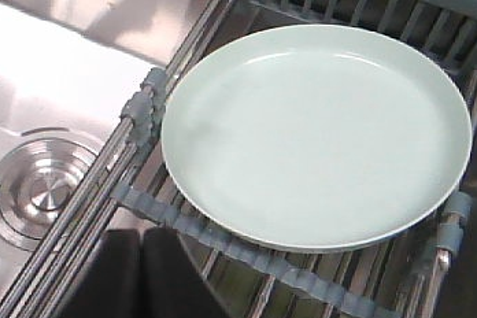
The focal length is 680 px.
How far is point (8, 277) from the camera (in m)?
0.546
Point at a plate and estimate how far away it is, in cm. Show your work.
Location: (315, 137)
Endpoints: (162, 138), (470, 138)
Apparent size = 470 - 162 = 308 px
Real size ≈ 17.8 cm
Distance = focal length × real size / apparent size = 680 × 17.8 / 308 = 39.3 cm
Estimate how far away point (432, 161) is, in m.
0.398
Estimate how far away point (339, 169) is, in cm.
41.5
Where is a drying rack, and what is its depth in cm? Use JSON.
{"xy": [352, 314], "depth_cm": 38.9}
